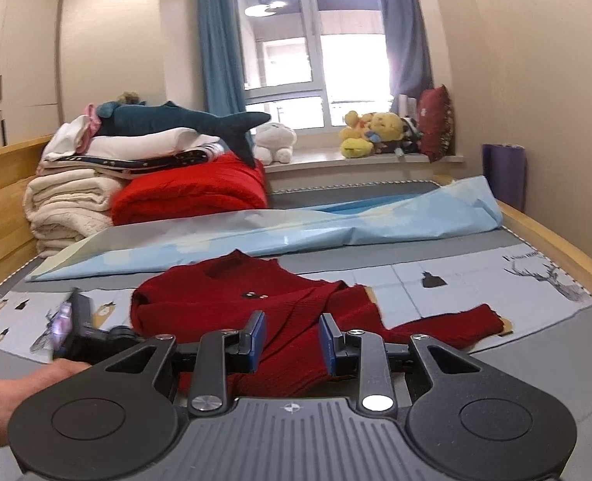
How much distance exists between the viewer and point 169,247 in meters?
0.899

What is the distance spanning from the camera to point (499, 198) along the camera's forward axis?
1.053m

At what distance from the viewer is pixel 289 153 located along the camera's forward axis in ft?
4.632

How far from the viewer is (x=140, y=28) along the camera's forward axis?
3.625 ft

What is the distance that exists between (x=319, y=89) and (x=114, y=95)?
1.478m

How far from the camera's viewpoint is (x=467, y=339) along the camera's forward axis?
0.368 metres

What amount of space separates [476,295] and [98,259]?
3.720 ft

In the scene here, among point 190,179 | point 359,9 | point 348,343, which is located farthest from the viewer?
point 359,9

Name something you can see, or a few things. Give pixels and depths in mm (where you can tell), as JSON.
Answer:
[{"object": "plush shark", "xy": [179, 120], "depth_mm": 1032}, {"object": "red quilt", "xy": [191, 188], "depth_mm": 888}, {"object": "light blue sheet", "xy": [296, 227], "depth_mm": 897}, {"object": "small dark red knit sweater", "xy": [257, 297]}]

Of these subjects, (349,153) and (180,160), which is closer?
(180,160)

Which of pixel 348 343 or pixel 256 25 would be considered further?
pixel 256 25

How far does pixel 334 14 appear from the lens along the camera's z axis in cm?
177.6

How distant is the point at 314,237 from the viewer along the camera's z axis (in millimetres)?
799

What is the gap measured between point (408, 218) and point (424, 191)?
48.6cm

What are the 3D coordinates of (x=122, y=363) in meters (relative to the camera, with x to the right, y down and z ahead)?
(-0.052, 0.037, 0.070)

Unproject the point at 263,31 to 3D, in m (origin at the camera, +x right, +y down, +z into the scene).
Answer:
(-0.258, -1.684, 1.887)

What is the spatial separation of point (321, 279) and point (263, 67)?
6.713 feet

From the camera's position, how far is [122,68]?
119.7cm
